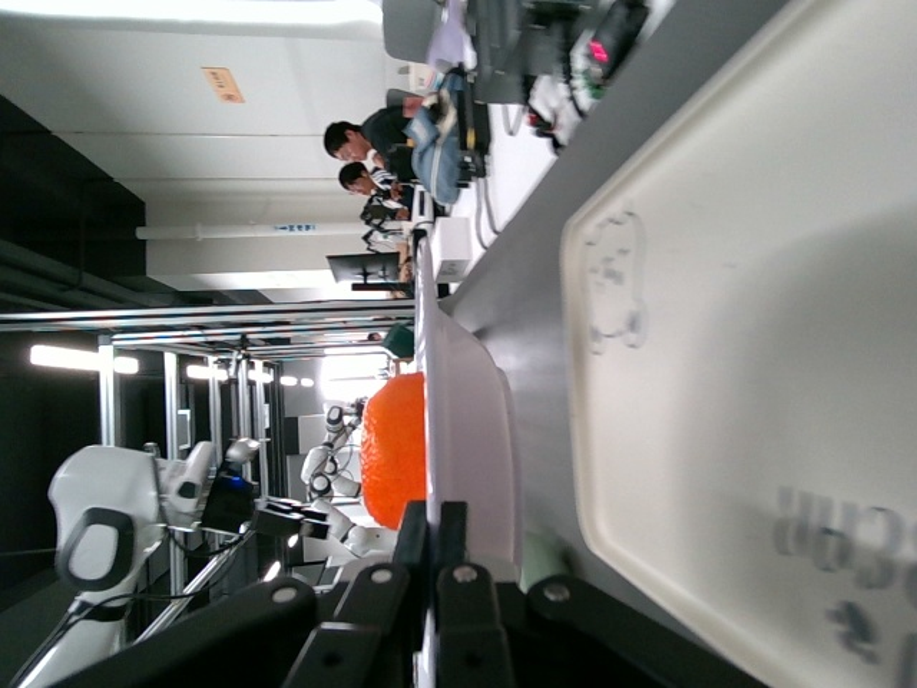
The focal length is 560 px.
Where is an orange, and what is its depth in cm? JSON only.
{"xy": [393, 447], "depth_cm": 19.6}
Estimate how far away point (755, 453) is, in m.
0.25
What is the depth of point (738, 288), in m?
0.26
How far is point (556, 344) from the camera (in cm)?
54.4
